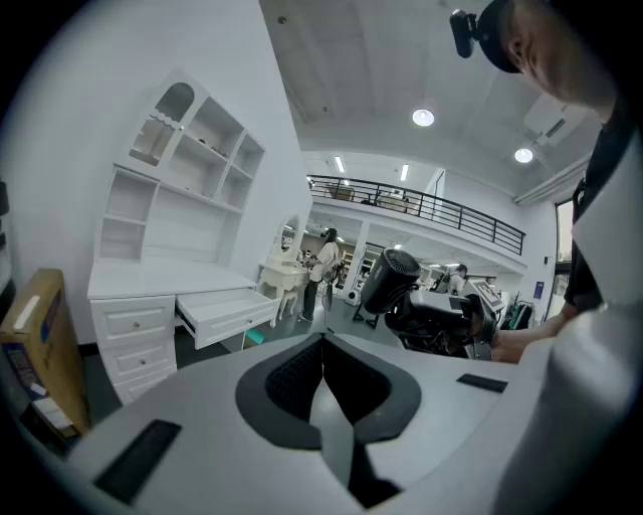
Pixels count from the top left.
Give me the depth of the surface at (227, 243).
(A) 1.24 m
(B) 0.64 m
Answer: A
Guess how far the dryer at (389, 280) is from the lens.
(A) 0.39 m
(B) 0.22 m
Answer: B
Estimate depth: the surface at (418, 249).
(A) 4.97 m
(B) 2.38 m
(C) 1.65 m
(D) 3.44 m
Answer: A
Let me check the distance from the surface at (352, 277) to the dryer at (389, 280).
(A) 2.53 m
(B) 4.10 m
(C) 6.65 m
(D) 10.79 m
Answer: B
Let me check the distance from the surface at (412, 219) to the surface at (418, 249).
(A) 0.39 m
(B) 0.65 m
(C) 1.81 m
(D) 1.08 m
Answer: C
